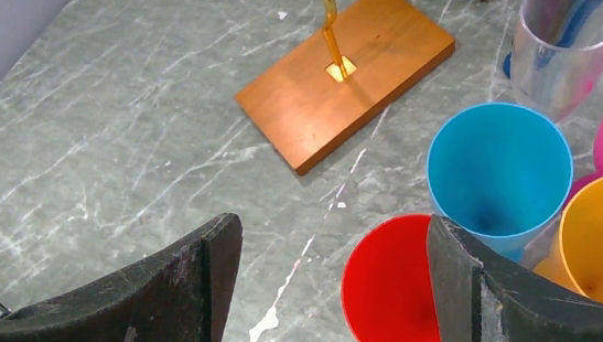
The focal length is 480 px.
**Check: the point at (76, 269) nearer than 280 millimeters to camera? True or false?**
False

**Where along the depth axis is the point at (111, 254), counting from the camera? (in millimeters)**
513 millimeters.

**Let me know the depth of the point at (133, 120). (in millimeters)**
Looks like 578 millimeters.

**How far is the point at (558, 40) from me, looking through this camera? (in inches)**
Approximately 11.2 inches.

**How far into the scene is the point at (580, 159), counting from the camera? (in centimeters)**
It's roughly 40.7 centimeters from the lens.

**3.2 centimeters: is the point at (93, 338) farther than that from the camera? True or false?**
True

